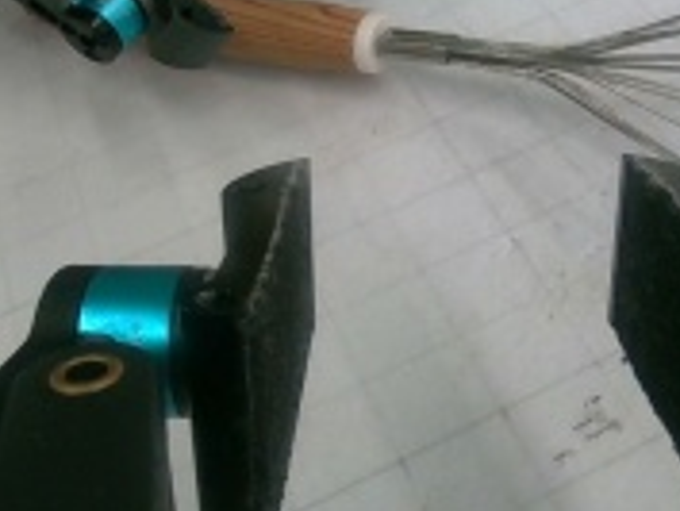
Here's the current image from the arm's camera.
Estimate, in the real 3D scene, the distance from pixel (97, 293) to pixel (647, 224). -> about 6.4 centimeters
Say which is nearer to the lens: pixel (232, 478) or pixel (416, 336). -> pixel (232, 478)
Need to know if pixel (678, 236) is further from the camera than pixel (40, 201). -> nope
